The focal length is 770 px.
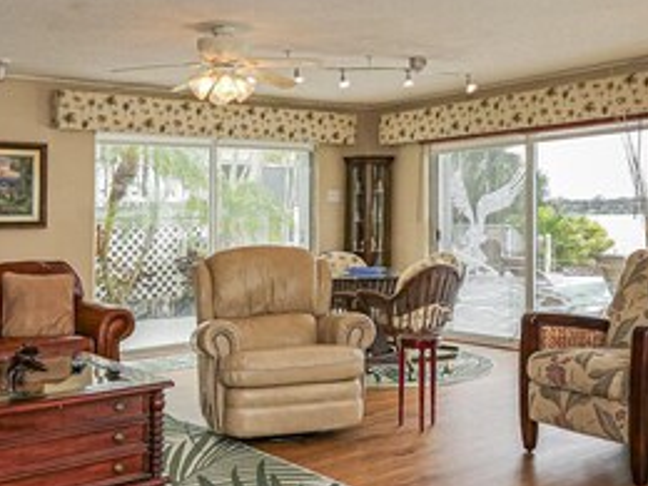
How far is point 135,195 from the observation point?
6.96 meters

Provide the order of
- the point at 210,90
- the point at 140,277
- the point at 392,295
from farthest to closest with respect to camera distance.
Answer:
the point at 140,277 → the point at 392,295 → the point at 210,90

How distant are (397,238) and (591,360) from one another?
13.9 feet

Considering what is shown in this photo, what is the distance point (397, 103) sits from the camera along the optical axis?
7860 mm

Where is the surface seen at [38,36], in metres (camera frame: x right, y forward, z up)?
(-1.81, 4.72, 1.32)

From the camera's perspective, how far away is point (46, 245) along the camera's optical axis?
6432mm

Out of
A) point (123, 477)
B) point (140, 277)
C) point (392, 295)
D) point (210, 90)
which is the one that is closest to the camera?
point (123, 477)

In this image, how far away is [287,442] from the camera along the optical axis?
14.2 ft

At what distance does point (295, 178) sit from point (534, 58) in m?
3.04

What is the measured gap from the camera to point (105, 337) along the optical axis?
4.86m

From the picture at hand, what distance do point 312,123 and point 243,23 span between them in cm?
324

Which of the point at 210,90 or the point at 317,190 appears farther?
the point at 317,190

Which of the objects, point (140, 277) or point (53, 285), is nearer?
point (53, 285)

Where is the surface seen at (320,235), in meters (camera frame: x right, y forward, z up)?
(-0.05, 8.04, 0.10)

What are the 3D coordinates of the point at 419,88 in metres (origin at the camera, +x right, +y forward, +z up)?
(0.88, 7.06, 1.45)

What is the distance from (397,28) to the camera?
4615 millimetres

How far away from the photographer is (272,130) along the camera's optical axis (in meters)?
7.42

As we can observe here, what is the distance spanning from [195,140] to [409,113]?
2.13 metres

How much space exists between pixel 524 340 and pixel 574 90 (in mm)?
2663

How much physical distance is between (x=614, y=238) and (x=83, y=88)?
15.2ft

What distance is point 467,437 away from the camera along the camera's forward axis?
449 centimetres

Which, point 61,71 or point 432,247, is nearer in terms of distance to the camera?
point 61,71

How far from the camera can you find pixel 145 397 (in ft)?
11.1
